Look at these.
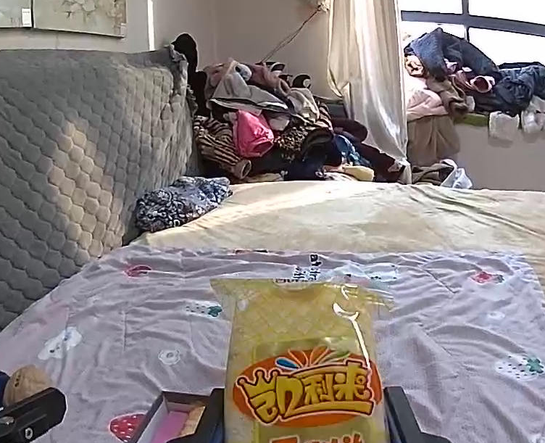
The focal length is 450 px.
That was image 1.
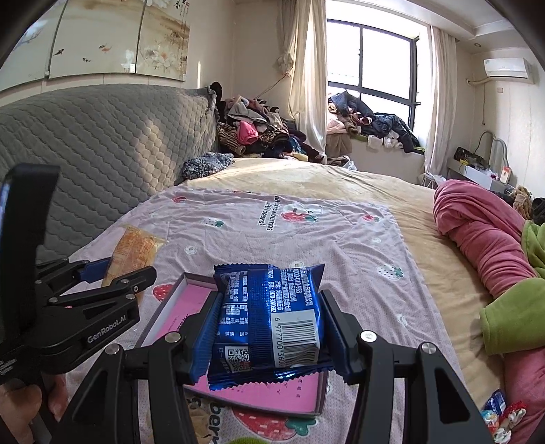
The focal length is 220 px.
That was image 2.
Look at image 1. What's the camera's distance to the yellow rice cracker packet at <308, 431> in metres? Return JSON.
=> {"answer_m": 0.092}
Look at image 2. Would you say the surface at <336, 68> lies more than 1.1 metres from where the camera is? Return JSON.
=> {"answer": true}
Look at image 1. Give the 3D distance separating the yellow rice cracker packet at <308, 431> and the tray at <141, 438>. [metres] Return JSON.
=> {"answer_m": 0.454}
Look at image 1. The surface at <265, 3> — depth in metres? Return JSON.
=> {"answer_m": 2.610}
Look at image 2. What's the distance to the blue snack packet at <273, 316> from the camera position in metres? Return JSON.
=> {"answer_m": 0.093}
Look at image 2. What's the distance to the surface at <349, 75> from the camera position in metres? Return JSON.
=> {"answer_m": 2.554}
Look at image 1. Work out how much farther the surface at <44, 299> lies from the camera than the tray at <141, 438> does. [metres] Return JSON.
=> {"answer_m": 0.357}
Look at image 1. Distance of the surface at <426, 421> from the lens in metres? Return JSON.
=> {"answer_m": 0.464}
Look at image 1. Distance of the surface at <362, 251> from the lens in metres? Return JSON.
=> {"answer_m": 1.026}
